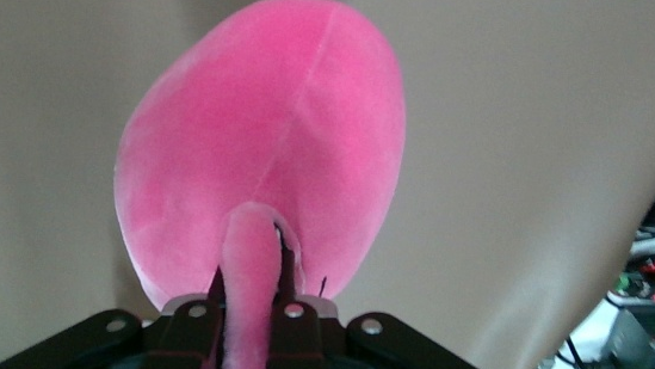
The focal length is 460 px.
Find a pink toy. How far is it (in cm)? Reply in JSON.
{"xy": [275, 123], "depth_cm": 17.8}
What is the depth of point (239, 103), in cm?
18.3
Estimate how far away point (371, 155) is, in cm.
19.1
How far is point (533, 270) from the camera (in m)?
0.50
